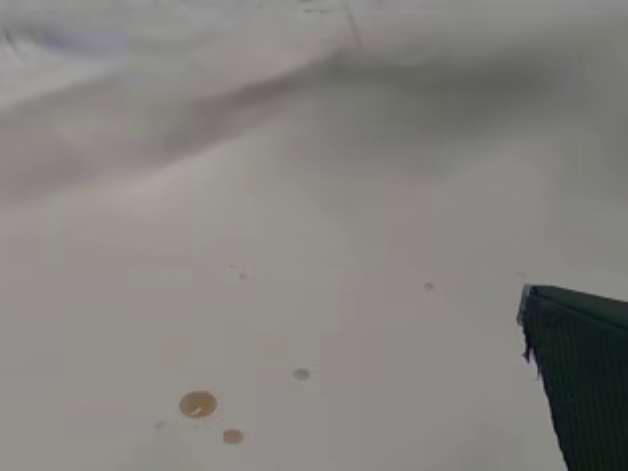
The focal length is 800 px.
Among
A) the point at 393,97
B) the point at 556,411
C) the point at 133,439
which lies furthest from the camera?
the point at 393,97

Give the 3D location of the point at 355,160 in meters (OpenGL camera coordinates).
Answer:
(0.015, 0.030, -0.319)

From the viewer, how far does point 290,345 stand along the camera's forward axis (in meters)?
0.23

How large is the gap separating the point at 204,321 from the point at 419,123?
150mm

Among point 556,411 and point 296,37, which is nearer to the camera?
point 556,411

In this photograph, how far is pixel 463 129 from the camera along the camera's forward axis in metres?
0.35

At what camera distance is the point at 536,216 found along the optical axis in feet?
0.99

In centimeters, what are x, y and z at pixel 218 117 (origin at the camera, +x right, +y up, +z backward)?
(-4.1, 5.0, -33.5)

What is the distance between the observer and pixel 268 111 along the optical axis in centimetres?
34.2

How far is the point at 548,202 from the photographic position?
0.31m

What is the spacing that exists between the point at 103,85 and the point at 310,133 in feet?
0.32

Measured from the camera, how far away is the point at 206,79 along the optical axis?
36.0 centimetres

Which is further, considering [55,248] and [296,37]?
[296,37]

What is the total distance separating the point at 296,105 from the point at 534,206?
0.354 feet

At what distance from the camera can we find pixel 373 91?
0.37m

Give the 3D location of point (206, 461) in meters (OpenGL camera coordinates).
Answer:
(-0.027, -0.057, -0.199)

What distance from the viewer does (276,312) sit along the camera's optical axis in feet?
0.81

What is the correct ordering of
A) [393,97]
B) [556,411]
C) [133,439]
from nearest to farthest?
[556,411], [133,439], [393,97]

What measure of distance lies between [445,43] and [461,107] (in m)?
0.07

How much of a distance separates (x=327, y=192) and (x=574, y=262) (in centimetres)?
8.8

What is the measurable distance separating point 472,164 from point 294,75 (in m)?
0.10

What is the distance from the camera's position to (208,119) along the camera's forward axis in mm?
333
